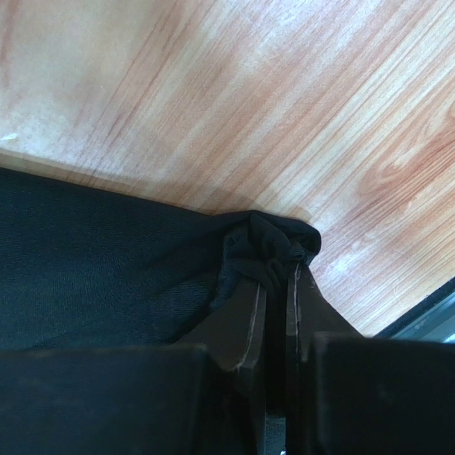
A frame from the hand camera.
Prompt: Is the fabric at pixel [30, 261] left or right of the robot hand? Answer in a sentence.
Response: Relative to my fingers, the fabric at pixel [30, 261] is on my left.

